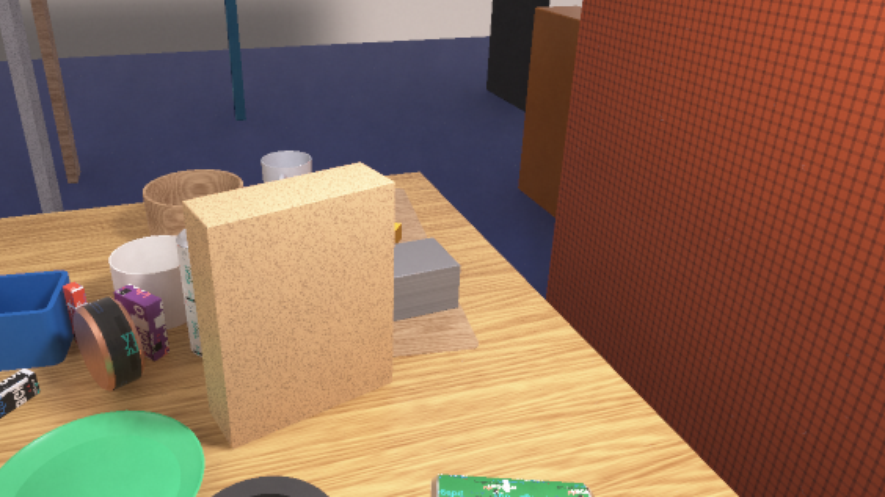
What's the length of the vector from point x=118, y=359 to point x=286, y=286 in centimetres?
18.8
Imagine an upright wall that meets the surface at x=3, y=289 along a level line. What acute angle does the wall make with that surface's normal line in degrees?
90
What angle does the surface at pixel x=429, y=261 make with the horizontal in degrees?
0
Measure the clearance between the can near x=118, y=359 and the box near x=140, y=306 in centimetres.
1.3
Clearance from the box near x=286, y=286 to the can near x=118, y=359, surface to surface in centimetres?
6.9
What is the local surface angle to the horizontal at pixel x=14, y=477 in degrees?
28
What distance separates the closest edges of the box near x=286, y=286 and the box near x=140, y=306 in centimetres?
10.5
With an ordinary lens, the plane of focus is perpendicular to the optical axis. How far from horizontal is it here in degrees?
62
